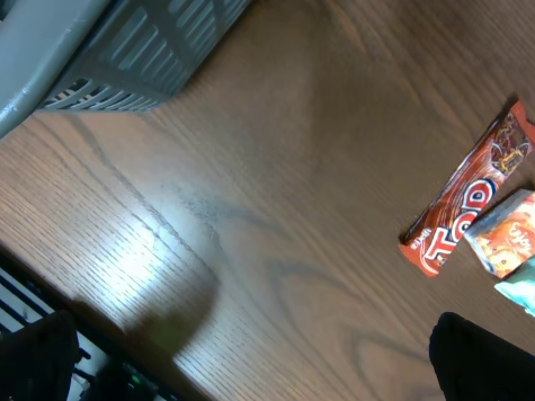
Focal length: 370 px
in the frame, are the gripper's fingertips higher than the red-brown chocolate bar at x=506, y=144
No.
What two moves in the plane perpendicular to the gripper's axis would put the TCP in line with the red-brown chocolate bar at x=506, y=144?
23.4 cm to the right, 2.6 cm down.
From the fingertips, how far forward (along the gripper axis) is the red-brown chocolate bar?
25.5 cm.
